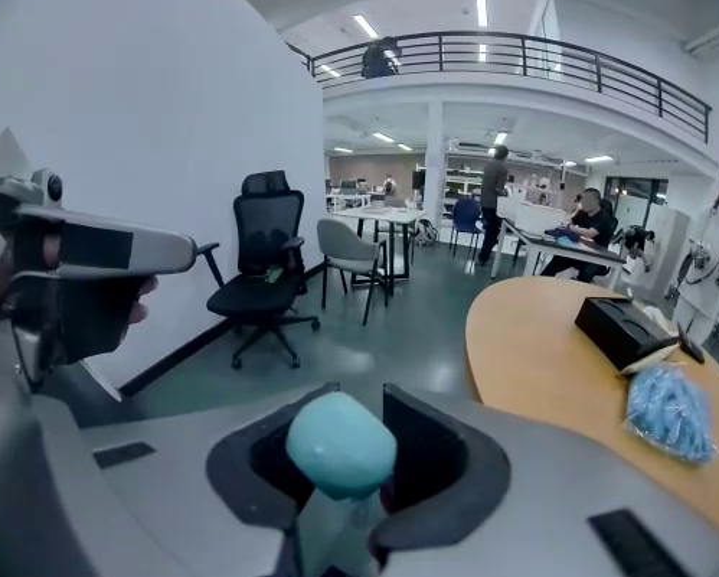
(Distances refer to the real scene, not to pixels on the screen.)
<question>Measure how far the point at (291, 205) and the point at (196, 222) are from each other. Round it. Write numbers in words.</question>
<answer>two feet</answer>
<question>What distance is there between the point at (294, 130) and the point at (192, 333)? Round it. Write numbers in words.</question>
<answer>six feet</answer>
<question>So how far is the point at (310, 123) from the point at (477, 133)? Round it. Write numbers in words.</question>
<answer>sixteen feet</answer>
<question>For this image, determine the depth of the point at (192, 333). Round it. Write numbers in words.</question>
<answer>four feet</answer>
